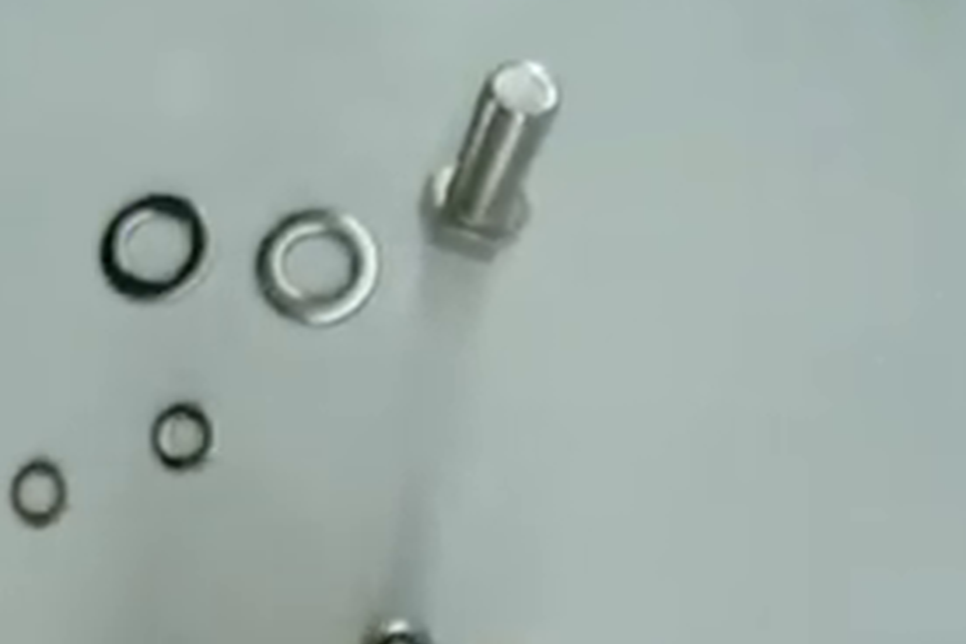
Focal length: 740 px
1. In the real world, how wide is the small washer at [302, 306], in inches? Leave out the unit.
1.4
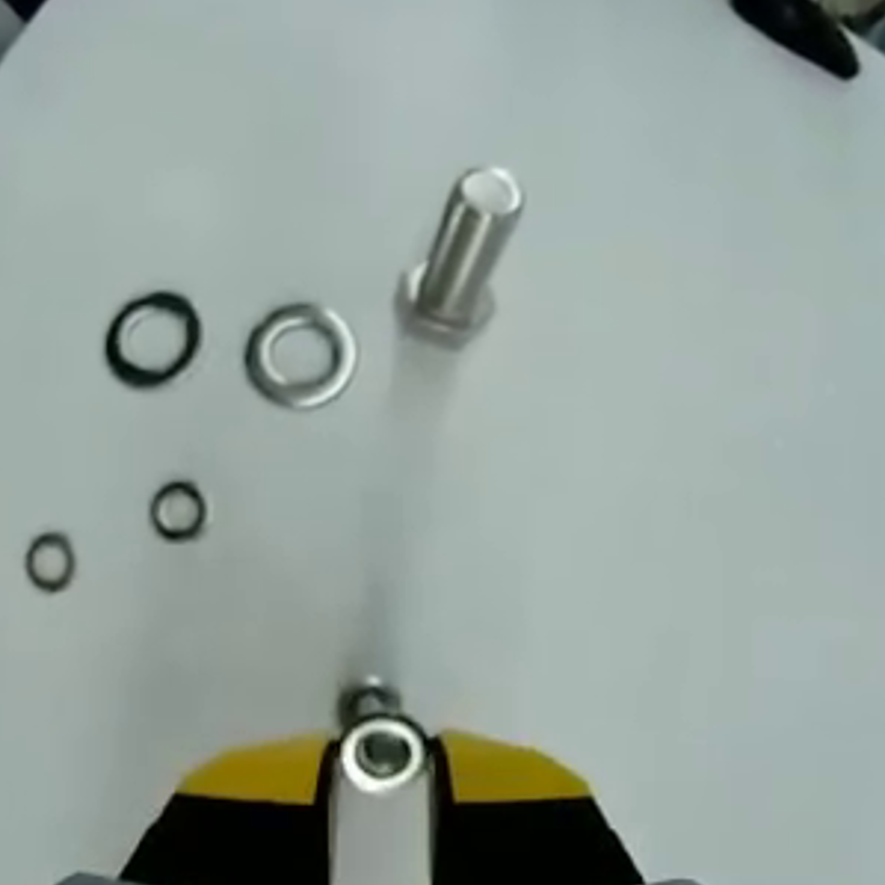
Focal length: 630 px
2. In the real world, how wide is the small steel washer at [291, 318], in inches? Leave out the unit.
1.4
